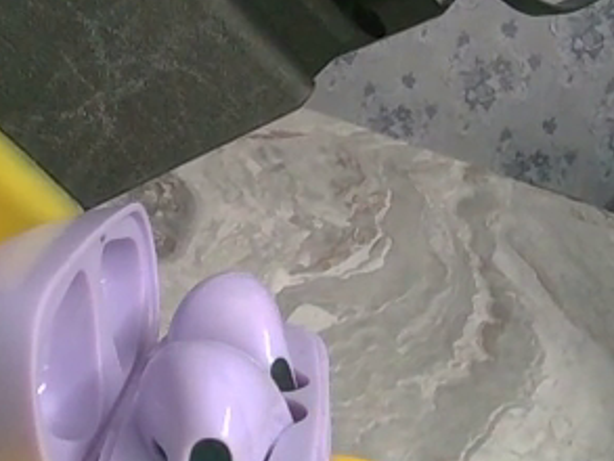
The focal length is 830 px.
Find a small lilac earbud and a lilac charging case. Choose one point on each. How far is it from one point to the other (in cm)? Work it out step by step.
Small lilac earbud: pixel (212, 413), depth: about 6.6 cm
Lilac charging case: pixel (45, 338), depth: about 6.9 cm
Gap in the image plane: about 1.5 cm
Depth gap = 6.9 - 6.6 = 0.3 cm
Straight-line distance = sqrt(gap in the image plane^2 + depth gap^2) = sqrt(1.5^2 + 0.3^2) = 1.5 cm
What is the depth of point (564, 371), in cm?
44.1
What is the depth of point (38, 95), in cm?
9.9
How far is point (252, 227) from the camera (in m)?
0.495
